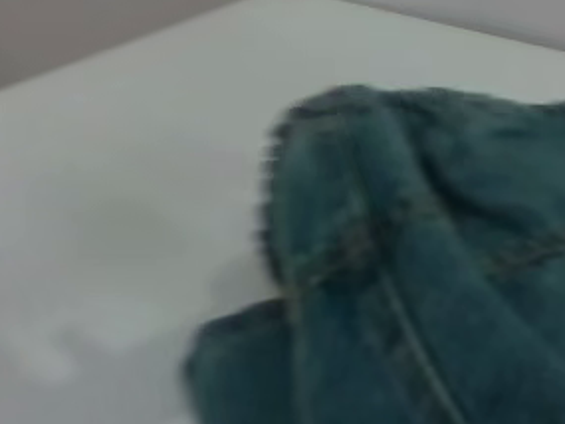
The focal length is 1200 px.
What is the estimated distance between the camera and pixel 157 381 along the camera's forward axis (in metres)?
0.366

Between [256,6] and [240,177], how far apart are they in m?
0.217

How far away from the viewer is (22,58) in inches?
38.88

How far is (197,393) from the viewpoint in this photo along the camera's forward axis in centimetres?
35.0

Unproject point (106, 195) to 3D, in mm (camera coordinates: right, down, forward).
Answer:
(-71, -7, 490)

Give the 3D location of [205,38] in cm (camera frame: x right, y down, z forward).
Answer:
(-4.1, -9.2, 64.1)

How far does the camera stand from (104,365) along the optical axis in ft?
1.245

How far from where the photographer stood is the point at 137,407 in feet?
1.170

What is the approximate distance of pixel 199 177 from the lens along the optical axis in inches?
19.23

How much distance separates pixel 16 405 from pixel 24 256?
9.7 cm

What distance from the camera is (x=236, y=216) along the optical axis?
0.452 metres

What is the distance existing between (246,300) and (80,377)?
59 mm

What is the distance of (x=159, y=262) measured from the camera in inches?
17.01

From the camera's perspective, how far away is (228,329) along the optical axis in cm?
37.0

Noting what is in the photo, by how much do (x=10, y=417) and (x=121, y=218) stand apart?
121 mm

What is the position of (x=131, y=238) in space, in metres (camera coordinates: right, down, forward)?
(-0.056, 0.010, 0.452)
